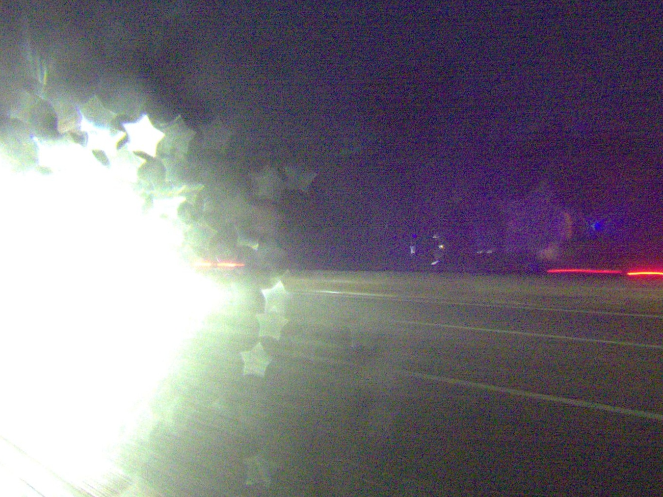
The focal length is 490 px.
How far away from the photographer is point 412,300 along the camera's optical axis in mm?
14593

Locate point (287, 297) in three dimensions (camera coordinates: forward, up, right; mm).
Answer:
(16156, -1555, -1465)

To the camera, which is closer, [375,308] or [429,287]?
[375,308]

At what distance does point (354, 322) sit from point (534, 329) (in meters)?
3.34

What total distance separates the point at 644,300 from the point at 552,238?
28.5 metres

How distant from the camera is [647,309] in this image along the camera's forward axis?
11.7 metres

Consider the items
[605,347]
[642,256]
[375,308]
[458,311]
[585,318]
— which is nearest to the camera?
[605,347]

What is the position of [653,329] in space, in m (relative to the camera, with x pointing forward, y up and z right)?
(9.11, -1.38, 5.65)

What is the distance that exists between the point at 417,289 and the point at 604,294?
496 cm

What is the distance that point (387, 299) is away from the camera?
599 inches

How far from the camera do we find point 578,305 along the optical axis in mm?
12606

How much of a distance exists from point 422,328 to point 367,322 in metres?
1.21

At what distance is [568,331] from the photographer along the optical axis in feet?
29.1

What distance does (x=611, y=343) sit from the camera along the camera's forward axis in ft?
25.8

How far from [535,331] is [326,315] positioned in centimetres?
445

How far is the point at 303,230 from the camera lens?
73133 mm

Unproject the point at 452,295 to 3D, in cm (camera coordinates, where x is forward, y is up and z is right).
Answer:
(1462, -133, 350)

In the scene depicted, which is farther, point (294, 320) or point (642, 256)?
point (642, 256)

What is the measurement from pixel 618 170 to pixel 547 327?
52323 mm

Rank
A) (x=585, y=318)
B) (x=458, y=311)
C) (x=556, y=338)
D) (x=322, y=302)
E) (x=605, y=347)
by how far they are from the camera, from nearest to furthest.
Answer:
1. (x=605, y=347)
2. (x=556, y=338)
3. (x=585, y=318)
4. (x=458, y=311)
5. (x=322, y=302)

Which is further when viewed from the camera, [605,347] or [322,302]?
[322,302]

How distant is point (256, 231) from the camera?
76693 millimetres

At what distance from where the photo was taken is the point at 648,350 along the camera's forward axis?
24.8 ft
